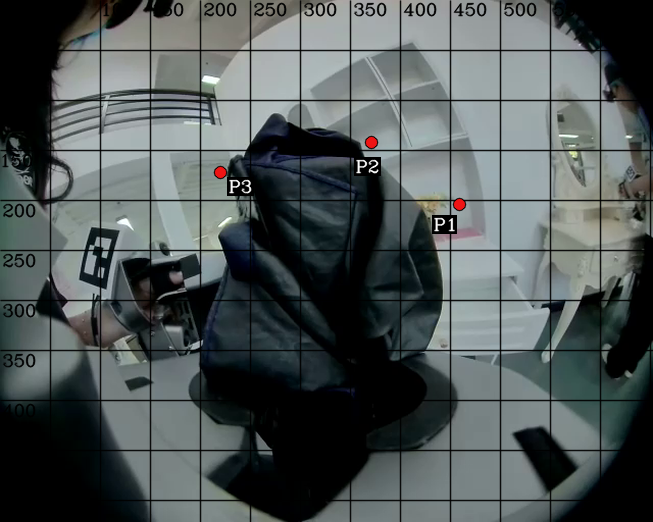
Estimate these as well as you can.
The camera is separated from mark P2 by 863 millimeters.
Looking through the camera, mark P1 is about 756 millimeters away.
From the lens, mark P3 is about 1893 millimeters away.
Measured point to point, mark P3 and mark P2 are 2240 millimeters apart.
